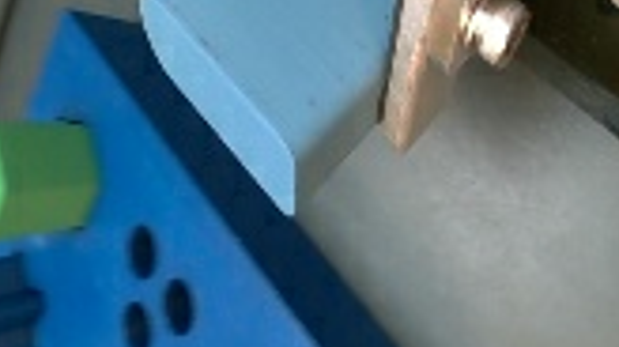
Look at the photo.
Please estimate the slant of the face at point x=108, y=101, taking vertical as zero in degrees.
89
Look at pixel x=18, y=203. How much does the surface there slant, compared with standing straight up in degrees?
0
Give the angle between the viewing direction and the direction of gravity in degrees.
29
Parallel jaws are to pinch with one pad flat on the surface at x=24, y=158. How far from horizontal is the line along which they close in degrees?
0
